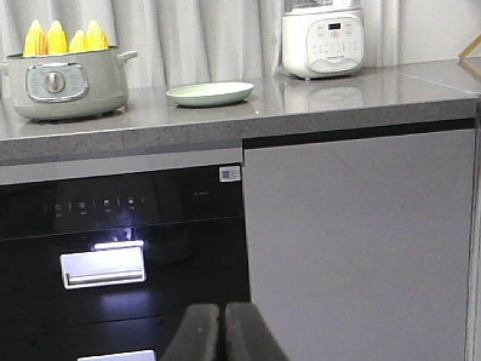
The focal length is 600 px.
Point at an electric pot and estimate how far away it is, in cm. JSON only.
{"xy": [79, 84], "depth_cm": 120.7}
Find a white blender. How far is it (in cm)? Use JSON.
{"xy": [324, 13], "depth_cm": 153.1}
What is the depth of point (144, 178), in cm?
118.2
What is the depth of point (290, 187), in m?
1.204
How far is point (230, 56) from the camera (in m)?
1.754
